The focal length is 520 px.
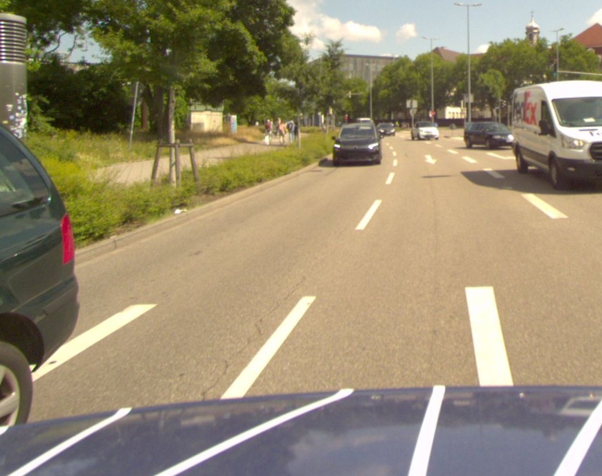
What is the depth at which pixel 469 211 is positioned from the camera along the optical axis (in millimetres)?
9297

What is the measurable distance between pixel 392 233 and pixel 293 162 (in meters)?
10.4

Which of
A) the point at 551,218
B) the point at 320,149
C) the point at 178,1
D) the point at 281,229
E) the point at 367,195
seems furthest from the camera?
the point at 320,149

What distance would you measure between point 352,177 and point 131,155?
979 cm

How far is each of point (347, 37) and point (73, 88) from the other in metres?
18.2

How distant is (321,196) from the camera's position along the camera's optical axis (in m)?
12.6

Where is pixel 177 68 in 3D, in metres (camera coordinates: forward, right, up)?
(11.22, -2.41, 3.44)

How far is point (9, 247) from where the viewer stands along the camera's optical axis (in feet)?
10.1

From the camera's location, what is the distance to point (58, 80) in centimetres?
3764

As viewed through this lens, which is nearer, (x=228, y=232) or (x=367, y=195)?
(x=228, y=232)

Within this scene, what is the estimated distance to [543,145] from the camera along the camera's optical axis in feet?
35.9

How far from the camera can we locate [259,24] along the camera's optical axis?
103 ft

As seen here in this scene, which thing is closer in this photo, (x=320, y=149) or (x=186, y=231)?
(x=186, y=231)

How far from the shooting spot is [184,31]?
9910 mm

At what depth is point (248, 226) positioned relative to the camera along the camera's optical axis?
946cm

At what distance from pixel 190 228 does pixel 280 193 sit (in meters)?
4.40

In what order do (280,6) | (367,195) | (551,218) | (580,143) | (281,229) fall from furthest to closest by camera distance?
(280,6) > (367,195) > (580,143) > (281,229) > (551,218)

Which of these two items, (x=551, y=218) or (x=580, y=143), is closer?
(x=551, y=218)

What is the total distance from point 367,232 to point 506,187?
542 centimetres

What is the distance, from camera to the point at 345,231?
8458 millimetres

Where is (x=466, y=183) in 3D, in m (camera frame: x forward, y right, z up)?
(13.32, 4.35, 1.31)

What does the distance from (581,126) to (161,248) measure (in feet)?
28.1

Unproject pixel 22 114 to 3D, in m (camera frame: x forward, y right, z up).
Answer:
(15.96, -7.09, 3.43)
